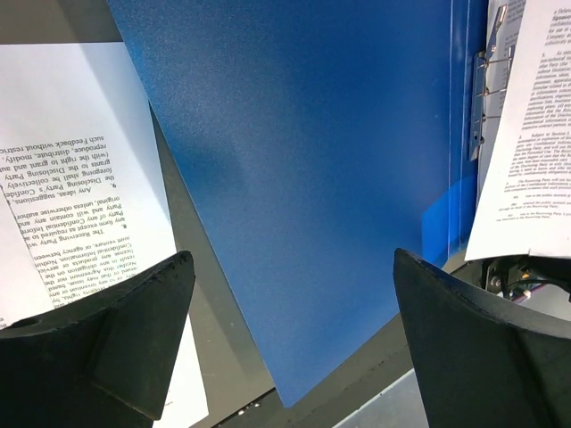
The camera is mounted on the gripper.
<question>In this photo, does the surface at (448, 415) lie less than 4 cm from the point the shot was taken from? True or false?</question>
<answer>False</answer>
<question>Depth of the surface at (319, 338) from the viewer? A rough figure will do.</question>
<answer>Approx. 29 cm</answer>
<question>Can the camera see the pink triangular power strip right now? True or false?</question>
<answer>False</answer>
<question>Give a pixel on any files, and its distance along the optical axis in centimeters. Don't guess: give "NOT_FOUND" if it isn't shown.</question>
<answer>(80, 187), 19 cm</answer>
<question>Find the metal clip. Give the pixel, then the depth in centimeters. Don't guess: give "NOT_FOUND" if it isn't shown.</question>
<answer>(482, 98), 30 cm</answer>
